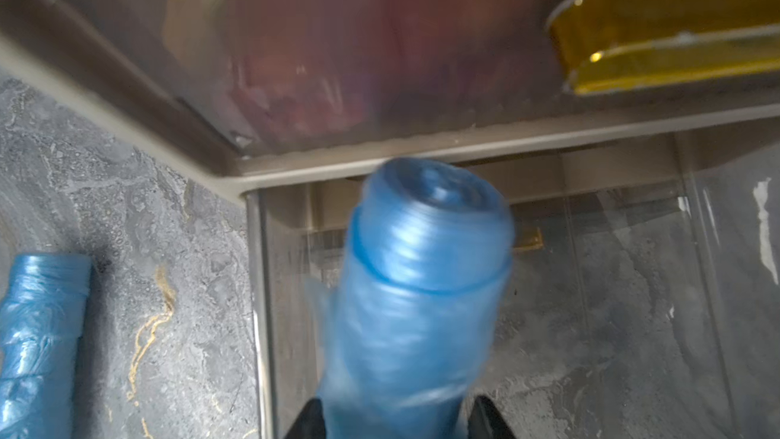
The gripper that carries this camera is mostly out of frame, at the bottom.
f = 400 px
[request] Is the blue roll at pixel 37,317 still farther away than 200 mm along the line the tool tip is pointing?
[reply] no
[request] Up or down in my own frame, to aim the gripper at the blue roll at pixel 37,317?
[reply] down
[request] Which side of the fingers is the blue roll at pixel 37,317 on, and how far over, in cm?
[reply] 19.9 left
